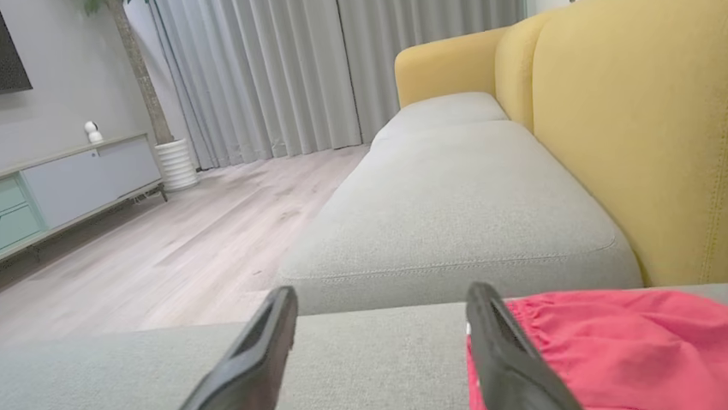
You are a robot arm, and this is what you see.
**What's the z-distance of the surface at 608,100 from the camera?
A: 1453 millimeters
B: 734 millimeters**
B

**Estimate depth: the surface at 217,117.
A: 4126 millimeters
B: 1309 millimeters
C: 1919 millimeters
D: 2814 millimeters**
A

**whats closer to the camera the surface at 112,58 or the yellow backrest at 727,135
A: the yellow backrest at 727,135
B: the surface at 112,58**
A

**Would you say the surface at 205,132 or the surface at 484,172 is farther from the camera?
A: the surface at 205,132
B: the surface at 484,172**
A

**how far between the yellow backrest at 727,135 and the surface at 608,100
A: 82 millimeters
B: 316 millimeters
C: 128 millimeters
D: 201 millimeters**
B

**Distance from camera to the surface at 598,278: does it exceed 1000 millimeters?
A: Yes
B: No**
B

